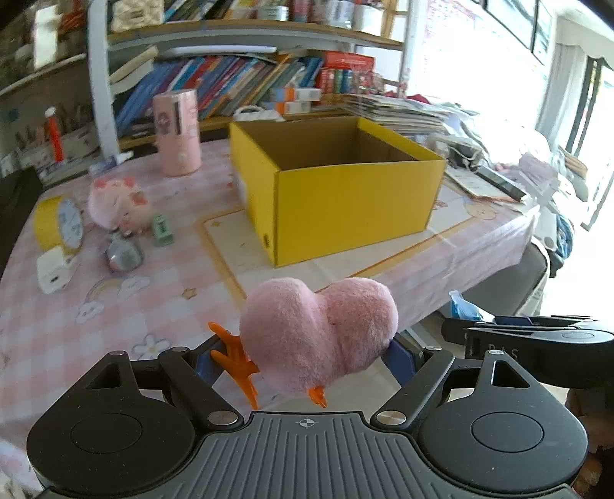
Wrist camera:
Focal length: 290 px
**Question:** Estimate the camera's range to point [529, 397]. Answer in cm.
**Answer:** Approximately 5.5 cm

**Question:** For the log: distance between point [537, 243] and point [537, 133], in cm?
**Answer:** Approximately 271.2 cm

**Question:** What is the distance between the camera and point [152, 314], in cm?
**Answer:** Approximately 26.3 cm

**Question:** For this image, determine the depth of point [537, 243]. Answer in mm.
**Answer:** Approximately 737 mm

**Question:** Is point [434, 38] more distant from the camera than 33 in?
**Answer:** Yes

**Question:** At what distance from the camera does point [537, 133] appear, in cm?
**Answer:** Approximately 219.1 cm

